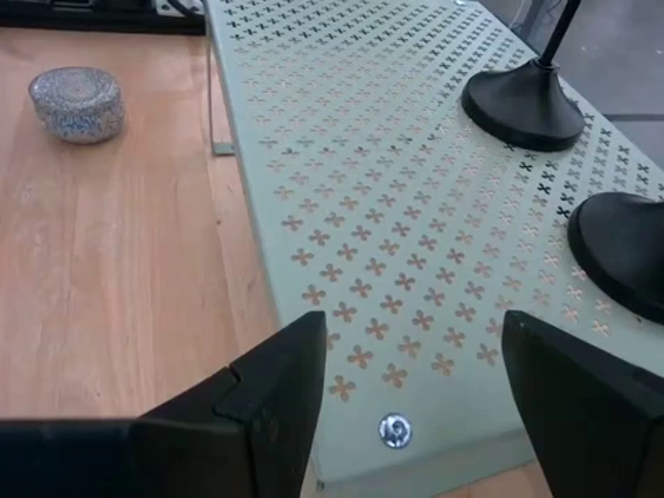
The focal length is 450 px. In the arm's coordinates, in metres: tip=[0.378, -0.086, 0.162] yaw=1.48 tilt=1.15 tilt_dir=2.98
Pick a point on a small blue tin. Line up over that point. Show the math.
Small blue tin: pixel (76, 91)
Spot straight below the gripper: (392, 379)
Gap right in the image ≈ -0.227 m
Gap up in the image ≈ 0.268 m
Image right, in the arm's axes = (cos(yaw), sin(yaw)) = (cos(1.48), sin(1.48)) = (0.091, 0.996)
Image up, in the arm's axes = (-sin(yaw), cos(yaw)) = (-0.996, 0.091)
Move = gap right × image right + gap up × image up = -0.227 × (0.091, 0.996) + 0.268 × (-0.996, 0.091) = (-0.288, -0.202) m
Goal = tip + move = (0.378, -0.086) + (-0.288, -0.202) = (0.090, -0.288) m
Length of the move = √((-0.288)² + (-0.202)²) = 0.352 m
Lined up before the move (within 0.02 m)? 0.352 ≥ 0.02, so no
